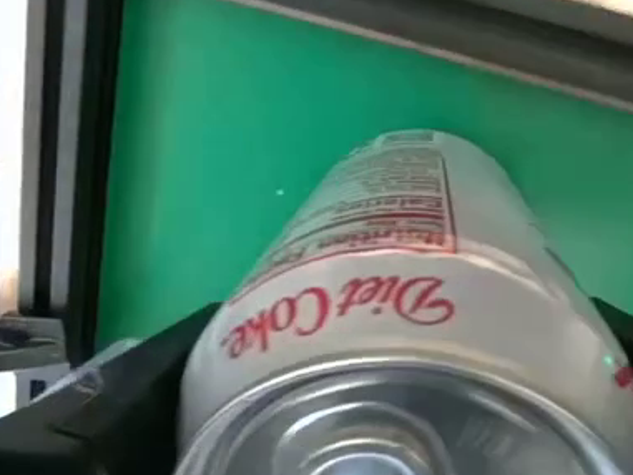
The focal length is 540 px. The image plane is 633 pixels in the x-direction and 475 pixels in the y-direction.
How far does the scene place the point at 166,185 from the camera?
0.186 metres

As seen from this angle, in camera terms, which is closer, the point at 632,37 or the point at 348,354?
the point at 348,354

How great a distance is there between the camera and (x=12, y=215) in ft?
0.636

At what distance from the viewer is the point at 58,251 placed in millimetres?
191

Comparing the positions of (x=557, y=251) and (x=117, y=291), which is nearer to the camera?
(x=557, y=251)

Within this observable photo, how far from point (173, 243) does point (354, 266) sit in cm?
13.4

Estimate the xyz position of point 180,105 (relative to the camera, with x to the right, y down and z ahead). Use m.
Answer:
(-0.043, -0.042, 0.175)

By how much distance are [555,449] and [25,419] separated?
2.46 inches

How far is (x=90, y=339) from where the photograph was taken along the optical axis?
8.18 inches

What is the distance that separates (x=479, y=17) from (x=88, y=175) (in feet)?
0.428

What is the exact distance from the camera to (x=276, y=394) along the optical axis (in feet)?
0.210

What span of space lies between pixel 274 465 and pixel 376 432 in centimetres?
1.5

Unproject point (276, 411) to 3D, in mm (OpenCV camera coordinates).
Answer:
(-5, 21, 65)

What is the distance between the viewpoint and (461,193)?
0.096 meters

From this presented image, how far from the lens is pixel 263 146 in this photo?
17.3 centimetres

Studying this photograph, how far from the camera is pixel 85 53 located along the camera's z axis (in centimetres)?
16.3

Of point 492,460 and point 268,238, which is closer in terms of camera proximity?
point 492,460
